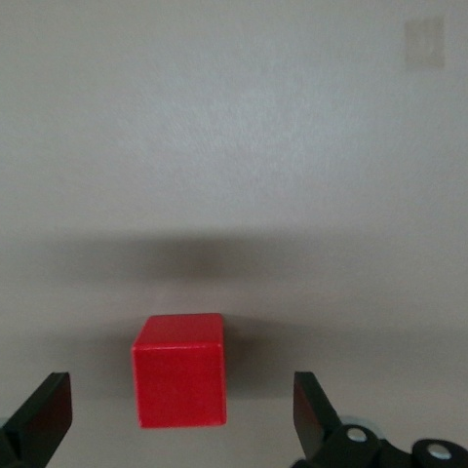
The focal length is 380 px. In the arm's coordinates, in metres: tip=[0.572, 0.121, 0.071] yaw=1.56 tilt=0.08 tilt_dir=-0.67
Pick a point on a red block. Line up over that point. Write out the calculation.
Red block: at (178, 363)
Where the gripper would land: (190, 347)
Gap right in the picture ~ -0.006 m
Gap up in the picture ~ -0.007 m
Picture right, in the arm's axes = (cos(yaw), sin(yaw)) = (cos(1.56), sin(1.56)) = (0.011, 1.000)
Picture up, in the arm's axes = (-sin(yaw), cos(yaw)) = (-1.000, 0.011)
Move = gap right * picture right + gap up * picture up = -0.006 * (0.011, 1.000) + (-0.007) * (-1.000, 0.011) = (0.007, -0.006) m
New position = tip + move = (0.572, 0.121) + (0.007, -0.006) = (0.579, 0.115) m
Length of the move = sqrt(0.007**2 + (-0.006)**2) = 0.009 m
Lined up to begin with (within 0.02 m)? 0.009 < 0.02, so yes
